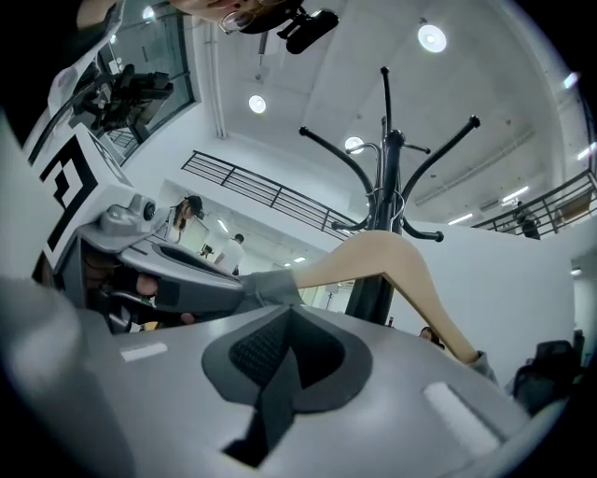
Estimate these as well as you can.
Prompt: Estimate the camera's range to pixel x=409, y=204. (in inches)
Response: 183.2

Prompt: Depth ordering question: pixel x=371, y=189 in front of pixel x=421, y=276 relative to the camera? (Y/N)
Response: N

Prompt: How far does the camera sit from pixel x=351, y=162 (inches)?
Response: 9.7

